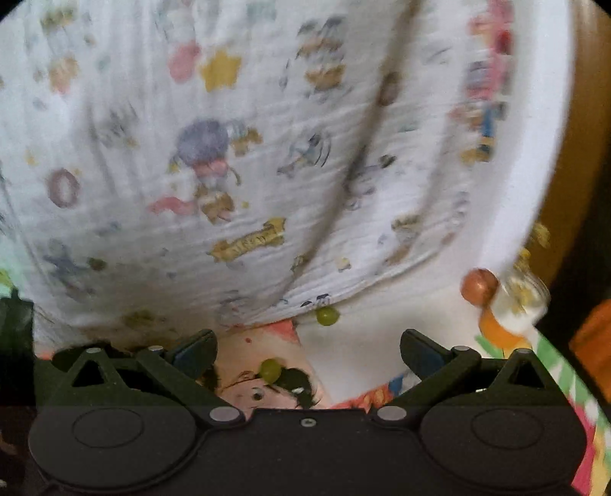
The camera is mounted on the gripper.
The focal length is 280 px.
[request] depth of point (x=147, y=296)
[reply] Estimated at 0.243 m.
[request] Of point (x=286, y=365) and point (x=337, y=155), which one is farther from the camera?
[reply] Farther: point (x=286, y=365)
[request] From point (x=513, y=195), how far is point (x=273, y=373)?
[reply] ~0.462 m
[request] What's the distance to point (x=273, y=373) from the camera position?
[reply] It's 0.307 m away.
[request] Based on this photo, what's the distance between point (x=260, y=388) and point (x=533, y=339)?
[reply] Looks like 0.432 m.
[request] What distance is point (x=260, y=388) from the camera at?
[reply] It's about 0.300 m away.
